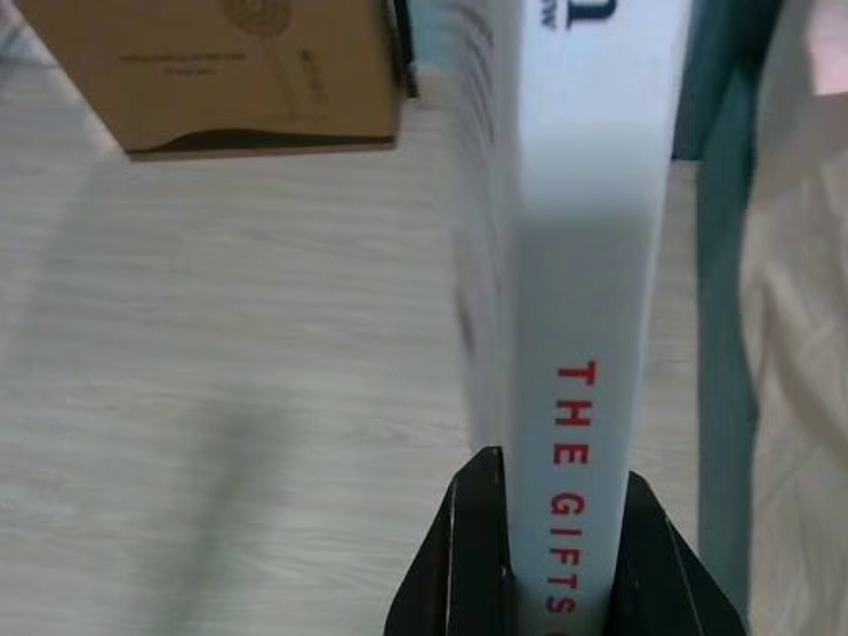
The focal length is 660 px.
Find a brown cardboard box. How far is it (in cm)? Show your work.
Location: (185, 77)
Edges: (72, 78), (396, 78)
Apparent span = 396 - 72 = 324 px
Physical span ≈ 42.2 cm
Distance from the camera = focal length * physical span / apparent span = 660 * 42.2 / 324 = 86.0 cm
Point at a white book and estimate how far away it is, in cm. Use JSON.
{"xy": [562, 85], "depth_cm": 5.4}
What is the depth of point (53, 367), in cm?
86.6
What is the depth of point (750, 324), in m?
0.570
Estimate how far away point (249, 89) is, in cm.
88.8
